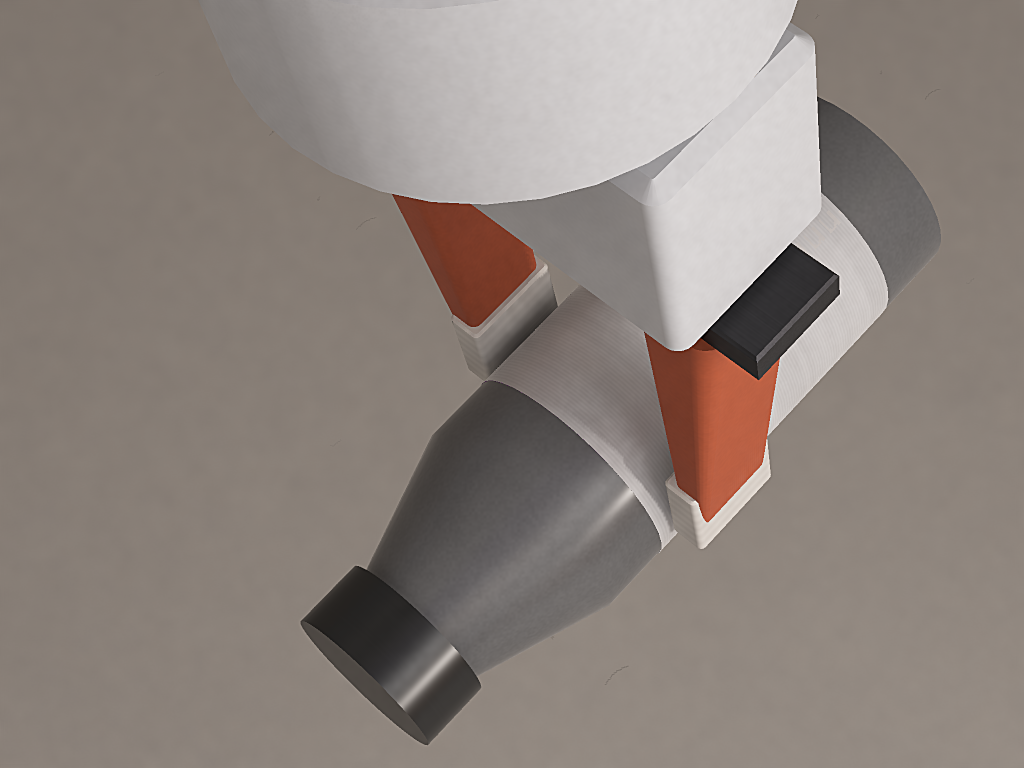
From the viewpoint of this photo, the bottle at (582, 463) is 0.363 m away.
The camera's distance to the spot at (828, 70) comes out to 1.118 m.
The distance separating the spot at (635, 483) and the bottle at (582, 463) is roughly 0.010 m.
